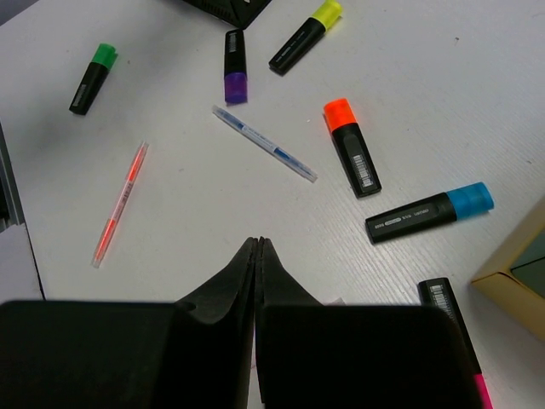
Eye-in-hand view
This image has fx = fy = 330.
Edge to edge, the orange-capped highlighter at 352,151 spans 1.1 in.
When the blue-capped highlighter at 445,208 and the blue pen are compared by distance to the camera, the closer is the blue-capped highlighter.
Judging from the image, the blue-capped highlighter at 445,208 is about 4.2 in long.
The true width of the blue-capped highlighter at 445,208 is 1.0 in.
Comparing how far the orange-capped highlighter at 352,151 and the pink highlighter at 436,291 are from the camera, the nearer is the pink highlighter.
